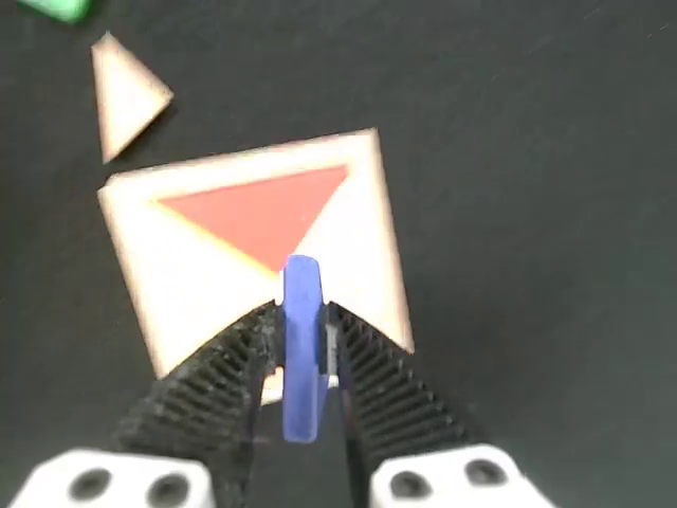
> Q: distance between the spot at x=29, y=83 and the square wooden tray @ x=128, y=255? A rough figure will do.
Going straight from the spot at x=29, y=83 to the square wooden tray @ x=128, y=255 covers 83 mm.
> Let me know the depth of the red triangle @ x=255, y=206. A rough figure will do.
From the lens, the red triangle @ x=255, y=206 is about 231 mm away.
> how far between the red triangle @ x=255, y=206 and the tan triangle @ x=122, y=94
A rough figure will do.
The actual distance between the red triangle @ x=255, y=206 and the tan triangle @ x=122, y=94 is close to 75 mm.
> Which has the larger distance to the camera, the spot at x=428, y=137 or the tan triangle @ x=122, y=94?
As for the spot at x=428, y=137 and the tan triangle @ x=122, y=94, the farther away is the spot at x=428, y=137.
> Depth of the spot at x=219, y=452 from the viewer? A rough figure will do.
The depth of the spot at x=219, y=452 is 81 mm.
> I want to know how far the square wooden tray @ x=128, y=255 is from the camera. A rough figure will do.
Along the camera's viewing axis, the square wooden tray @ x=128, y=255 is 224 mm out.
